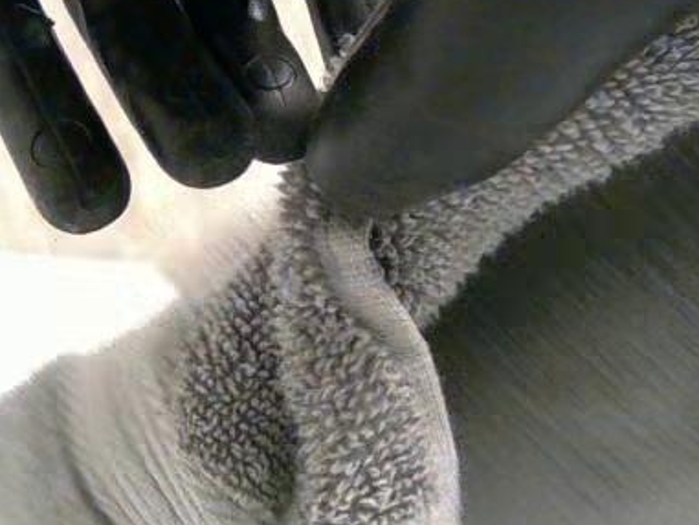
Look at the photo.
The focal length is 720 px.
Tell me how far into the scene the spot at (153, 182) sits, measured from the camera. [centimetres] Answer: 63.9
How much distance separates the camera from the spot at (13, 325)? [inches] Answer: 18.9
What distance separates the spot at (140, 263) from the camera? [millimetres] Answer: 654
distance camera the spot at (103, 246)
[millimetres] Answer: 633
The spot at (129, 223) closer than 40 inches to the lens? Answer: Yes.
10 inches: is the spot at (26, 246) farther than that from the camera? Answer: Yes.
